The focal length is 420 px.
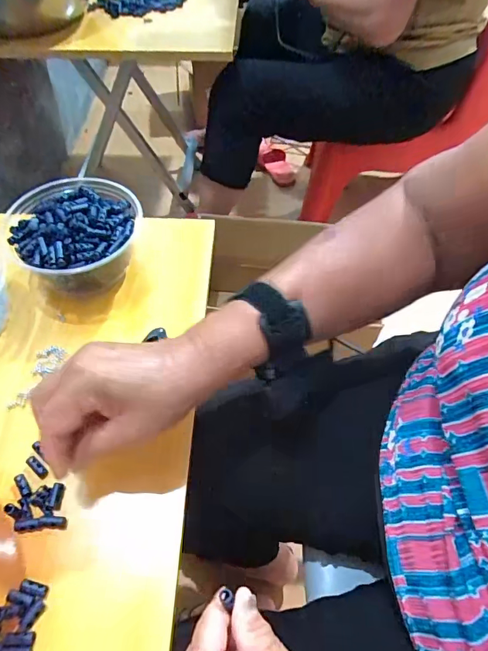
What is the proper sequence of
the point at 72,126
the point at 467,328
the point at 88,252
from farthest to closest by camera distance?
the point at 72,126
the point at 88,252
the point at 467,328

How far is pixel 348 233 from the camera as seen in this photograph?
31.7cm

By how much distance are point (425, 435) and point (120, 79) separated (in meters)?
1.024

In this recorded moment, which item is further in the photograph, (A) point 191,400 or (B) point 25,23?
(B) point 25,23

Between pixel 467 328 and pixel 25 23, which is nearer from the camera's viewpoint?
pixel 467 328

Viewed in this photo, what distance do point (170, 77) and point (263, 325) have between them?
1412 mm

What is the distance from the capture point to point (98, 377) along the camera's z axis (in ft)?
0.837

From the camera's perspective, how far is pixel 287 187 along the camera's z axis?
1378 mm

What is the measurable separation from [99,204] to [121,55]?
534 millimetres

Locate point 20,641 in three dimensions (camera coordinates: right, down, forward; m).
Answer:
(-0.144, 0.204, 0.246)

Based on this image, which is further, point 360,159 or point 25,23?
point 360,159

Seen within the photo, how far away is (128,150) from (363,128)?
0.745m

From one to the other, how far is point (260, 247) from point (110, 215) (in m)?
0.563

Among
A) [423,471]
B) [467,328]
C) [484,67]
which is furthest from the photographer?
[484,67]

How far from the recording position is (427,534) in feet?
0.847

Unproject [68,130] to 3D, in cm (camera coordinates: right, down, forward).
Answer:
(-60.0, -65.8, 144.5)

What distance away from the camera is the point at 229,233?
2.972 feet

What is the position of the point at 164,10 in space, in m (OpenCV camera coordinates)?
(-0.160, -0.612, 0.865)

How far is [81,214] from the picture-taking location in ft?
1.277

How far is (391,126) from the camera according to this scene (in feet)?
3.221

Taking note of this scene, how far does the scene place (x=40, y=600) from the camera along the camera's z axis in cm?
26.1

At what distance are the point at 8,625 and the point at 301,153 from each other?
1464 millimetres

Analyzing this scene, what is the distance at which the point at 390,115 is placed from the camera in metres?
0.949
